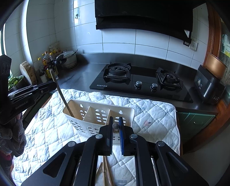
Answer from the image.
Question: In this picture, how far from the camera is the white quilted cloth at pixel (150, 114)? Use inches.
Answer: about 14.9in

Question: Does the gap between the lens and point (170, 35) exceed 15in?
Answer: yes

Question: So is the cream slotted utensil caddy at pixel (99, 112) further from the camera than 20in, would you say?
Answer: no

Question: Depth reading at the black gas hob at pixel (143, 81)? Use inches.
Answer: about 24.6in

